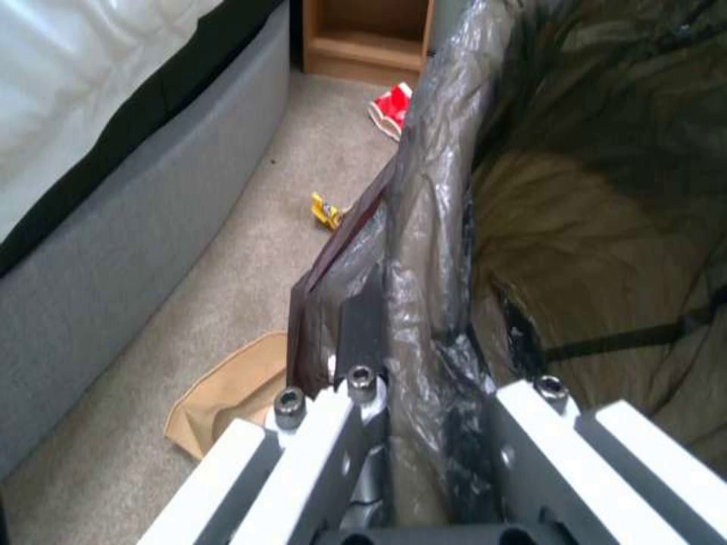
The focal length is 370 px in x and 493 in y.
The point at column 19, row 243 sits 0.328 m from the camera.
The point at column 110, row 305 has a depth from the camera of 0.460 m.
The point at column 142, row 487 and the point at column 138, row 403 are 0.090 m apart.
The distance between the lens and the point at column 142, row 487 is 0.428 m.
Measured from the camera, the point at column 209, row 77 is 0.621 m away.
The camera is separated from the point at column 82, row 375 by 0.445 m.
